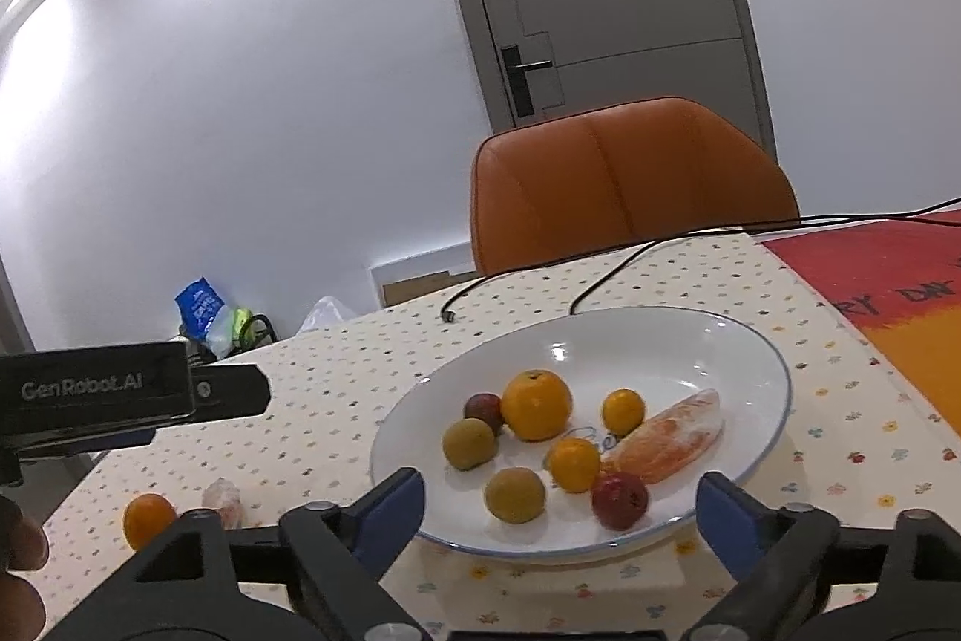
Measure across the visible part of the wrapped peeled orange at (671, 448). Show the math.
Actual size ≈ 2.8 cm
Edges: (651, 417), (684, 467)
Apparent size = √((684 − 651)² + (467 − 417)²) = 60 px
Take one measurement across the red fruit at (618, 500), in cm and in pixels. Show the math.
Actual size ≈ 2.5 cm
Edges: (591, 495), (648, 507)
Apparent size = √((648 − 591)² + (507 − 495)²) = 58 px
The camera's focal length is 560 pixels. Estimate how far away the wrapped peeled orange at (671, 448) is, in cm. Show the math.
Distance = focal length × actual size ÷ apparent size = 560 × 2.8 ÷ 60 = 26.1 cm
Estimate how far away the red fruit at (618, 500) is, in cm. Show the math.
Distance = focal length × actual size ÷ apparent size = 560 × 2.5 ÷ 58 = 24.1 cm
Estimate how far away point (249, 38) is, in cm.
150.7
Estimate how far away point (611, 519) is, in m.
0.223
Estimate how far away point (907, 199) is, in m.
0.998
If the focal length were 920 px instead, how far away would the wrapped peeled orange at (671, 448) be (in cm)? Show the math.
Distance = focal length × actual size ÷ apparent size = 920 × 2.8 ÷ 60 = 42.9 cm
